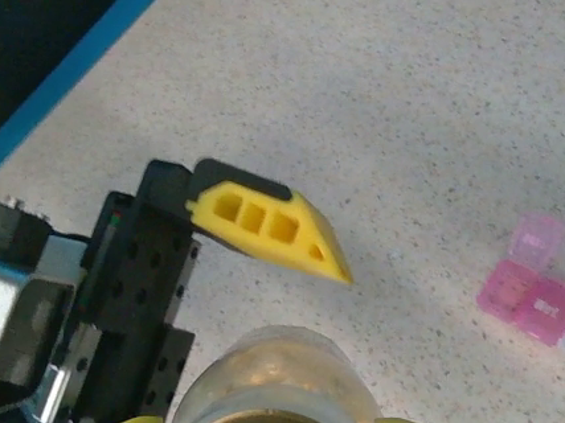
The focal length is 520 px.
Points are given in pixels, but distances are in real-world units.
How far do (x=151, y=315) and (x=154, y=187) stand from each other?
0.057 m

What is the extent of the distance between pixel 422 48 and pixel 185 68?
10.21 inches

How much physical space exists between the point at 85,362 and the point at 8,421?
1.117 feet

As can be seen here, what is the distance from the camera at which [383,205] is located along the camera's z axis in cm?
44.1

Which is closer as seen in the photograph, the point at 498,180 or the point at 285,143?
the point at 498,180

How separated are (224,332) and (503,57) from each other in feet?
1.110

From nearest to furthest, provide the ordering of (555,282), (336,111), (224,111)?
(555,282)
(336,111)
(224,111)

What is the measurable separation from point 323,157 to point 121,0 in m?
0.417

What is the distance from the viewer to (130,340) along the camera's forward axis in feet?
0.687

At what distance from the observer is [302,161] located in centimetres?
48.7

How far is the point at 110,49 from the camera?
662 mm

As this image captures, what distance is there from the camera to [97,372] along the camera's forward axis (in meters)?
0.205

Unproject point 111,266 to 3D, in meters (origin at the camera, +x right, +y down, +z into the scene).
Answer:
(-0.065, 0.021, 0.195)

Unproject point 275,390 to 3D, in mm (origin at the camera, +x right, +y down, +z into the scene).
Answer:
(-1, 32, 91)

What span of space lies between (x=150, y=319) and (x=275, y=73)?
1.251 ft

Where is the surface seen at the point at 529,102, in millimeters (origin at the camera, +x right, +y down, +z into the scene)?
(202, -89, 437)

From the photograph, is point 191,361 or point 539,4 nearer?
point 191,361

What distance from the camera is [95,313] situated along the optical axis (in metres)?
0.190

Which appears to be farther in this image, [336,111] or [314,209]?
[336,111]

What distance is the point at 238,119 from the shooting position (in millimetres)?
536

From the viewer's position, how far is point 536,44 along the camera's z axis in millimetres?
458

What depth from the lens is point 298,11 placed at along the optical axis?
1.882 ft

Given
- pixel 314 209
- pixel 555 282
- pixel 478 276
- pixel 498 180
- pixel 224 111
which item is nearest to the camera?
pixel 314 209
